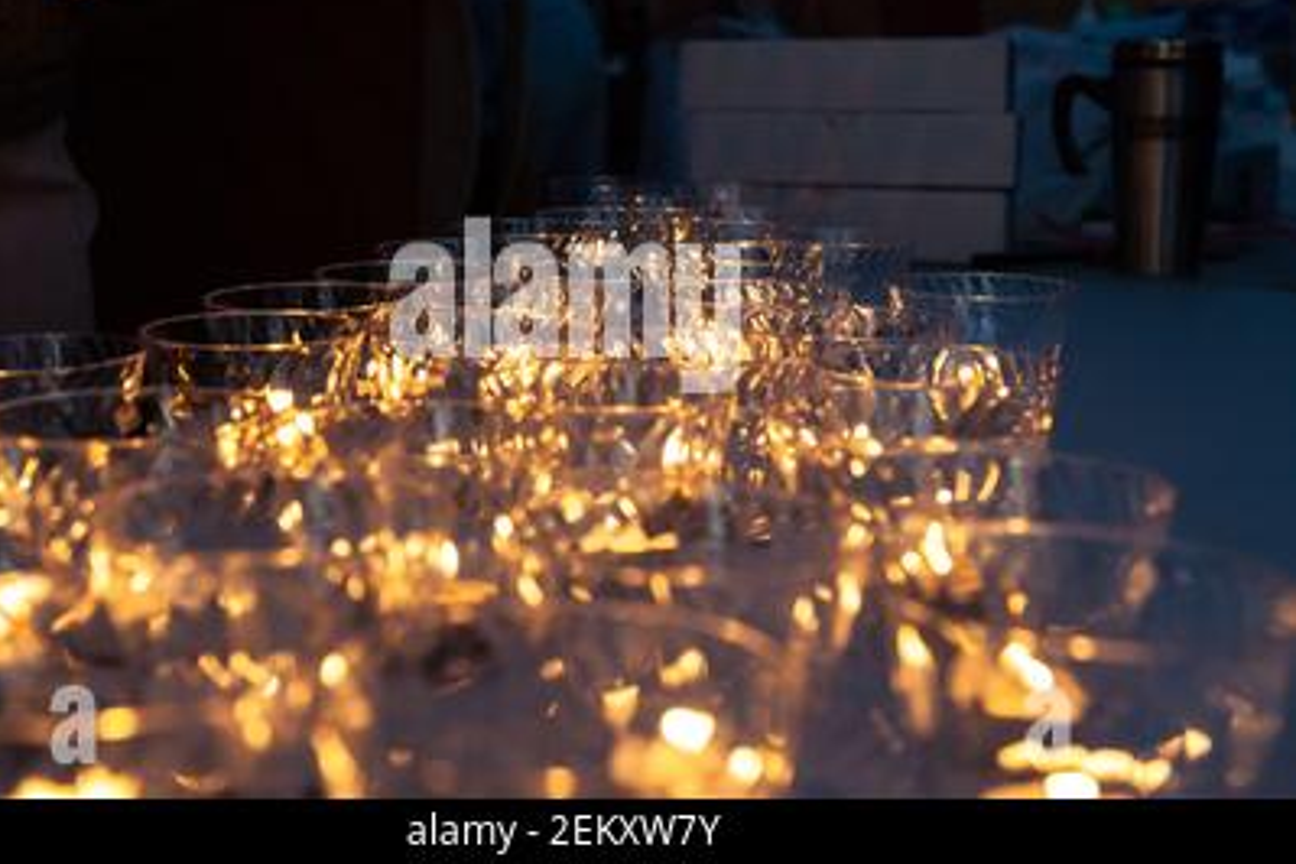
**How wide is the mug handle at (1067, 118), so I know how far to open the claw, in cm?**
4 cm

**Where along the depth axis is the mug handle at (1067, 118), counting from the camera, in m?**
1.93 m

